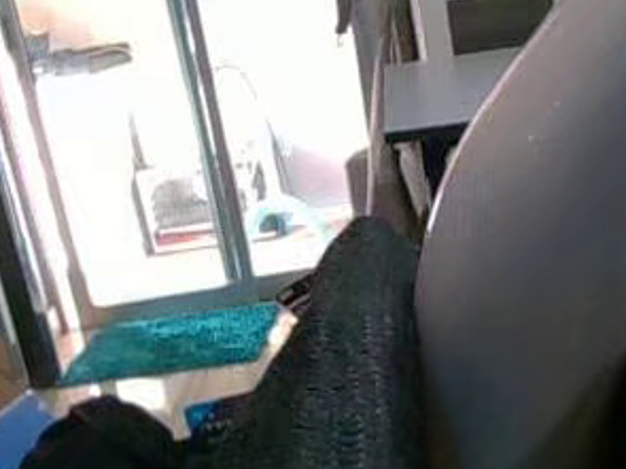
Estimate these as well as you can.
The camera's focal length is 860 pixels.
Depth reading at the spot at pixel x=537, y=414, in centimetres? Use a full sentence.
The camera's distance to the spot at pixel x=537, y=414 comes out to 7.2 centimetres.
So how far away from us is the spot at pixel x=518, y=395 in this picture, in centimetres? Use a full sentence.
The depth of the spot at pixel x=518, y=395 is 7.1 centimetres.
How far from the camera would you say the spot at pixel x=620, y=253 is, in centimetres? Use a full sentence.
Measured from the camera, the spot at pixel x=620, y=253 is 6.6 centimetres away.
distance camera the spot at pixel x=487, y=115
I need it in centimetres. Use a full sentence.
In this image, the depth of the spot at pixel x=487, y=115 is roughly 7.4 centimetres.
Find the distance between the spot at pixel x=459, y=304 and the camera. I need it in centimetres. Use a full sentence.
The estimated depth of the spot at pixel x=459, y=304 from the camera is 7.2 centimetres.
